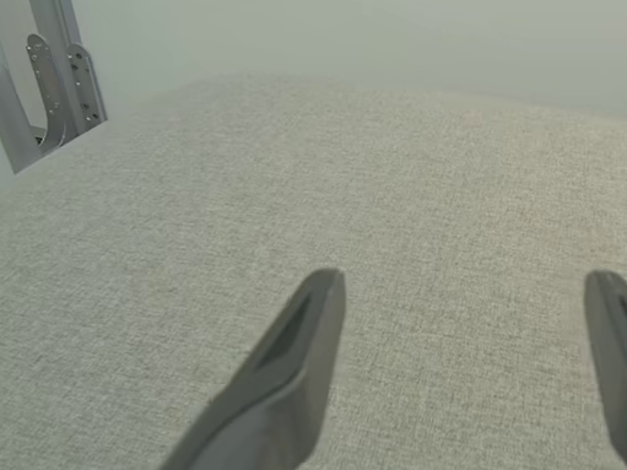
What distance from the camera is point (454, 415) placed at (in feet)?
0.701

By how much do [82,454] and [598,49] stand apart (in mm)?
706

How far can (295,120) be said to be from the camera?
1.419ft

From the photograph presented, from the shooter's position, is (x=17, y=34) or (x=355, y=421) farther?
(x=17, y=34)

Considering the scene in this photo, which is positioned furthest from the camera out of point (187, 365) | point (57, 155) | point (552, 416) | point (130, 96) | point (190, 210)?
point (130, 96)

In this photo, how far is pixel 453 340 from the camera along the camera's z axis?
24.2 cm

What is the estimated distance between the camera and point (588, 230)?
0.293m

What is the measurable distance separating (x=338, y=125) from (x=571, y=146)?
15.9 centimetres

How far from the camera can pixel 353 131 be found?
410 millimetres

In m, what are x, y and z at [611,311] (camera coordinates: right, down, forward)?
(0.045, 0.011, 0.084)

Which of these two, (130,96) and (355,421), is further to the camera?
(130,96)

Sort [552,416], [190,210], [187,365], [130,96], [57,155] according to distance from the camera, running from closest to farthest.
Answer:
[552,416] < [187,365] < [190,210] < [57,155] < [130,96]

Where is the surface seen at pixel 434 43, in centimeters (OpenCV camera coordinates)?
(15.8, -25.2, 77.7)

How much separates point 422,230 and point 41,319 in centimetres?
17.5

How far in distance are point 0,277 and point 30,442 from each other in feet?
0.343

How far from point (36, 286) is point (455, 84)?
24.61 inches

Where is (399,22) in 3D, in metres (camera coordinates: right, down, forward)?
(0.112, -0.277, 0.781)

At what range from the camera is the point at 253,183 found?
357mm

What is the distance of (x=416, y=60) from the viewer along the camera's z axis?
2.617 ft

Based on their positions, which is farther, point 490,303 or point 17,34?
point 17,34

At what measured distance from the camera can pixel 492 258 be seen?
281mm

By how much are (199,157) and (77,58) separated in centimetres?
69.8

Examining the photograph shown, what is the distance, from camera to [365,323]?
10.05 inches
